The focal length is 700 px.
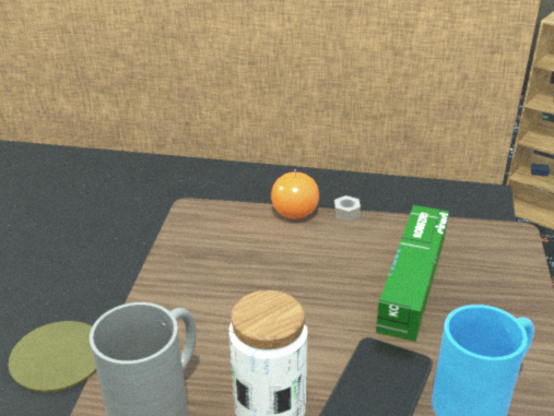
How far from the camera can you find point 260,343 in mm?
573

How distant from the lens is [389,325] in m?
0.74

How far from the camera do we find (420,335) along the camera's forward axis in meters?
0.75

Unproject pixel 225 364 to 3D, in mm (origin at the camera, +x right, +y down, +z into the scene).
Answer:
(-53, 161, 715)

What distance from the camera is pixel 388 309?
728 mm

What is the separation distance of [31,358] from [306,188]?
0.39 m

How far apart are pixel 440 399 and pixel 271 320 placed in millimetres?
184

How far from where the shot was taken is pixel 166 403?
609mm

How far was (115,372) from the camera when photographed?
0.57 m

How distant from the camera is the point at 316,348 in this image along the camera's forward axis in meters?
0.73

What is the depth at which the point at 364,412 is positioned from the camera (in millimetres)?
653

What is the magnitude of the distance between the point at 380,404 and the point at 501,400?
0.11 metres

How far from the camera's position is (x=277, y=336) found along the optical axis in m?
0.57

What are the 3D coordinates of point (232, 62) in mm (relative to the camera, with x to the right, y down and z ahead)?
(-73, -235, 1142)

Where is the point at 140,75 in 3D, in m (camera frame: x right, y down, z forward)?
(-0.232, -0.224, 1.188)

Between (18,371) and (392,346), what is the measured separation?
38.5 cm
